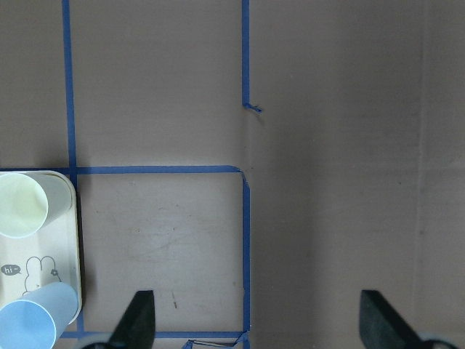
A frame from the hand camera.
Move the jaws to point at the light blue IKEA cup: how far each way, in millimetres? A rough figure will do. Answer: left by 282 mm and down by 167 mm
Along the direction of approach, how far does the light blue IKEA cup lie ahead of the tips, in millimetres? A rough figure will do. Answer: 275 mm
